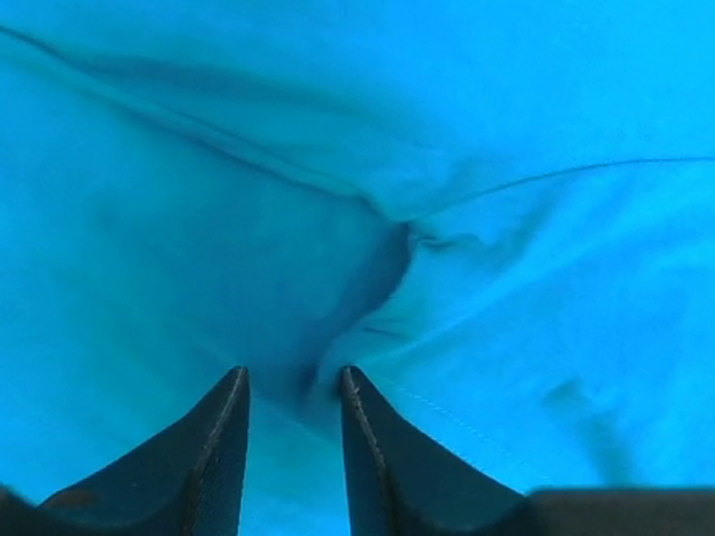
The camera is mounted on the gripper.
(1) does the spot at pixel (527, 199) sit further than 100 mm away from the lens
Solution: yes
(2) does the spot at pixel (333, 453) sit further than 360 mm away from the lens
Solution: no
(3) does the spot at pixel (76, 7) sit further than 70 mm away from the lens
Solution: yes
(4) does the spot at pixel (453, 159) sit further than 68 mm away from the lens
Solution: yes
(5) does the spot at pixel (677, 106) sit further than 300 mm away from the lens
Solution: no
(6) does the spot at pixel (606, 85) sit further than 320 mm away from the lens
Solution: no
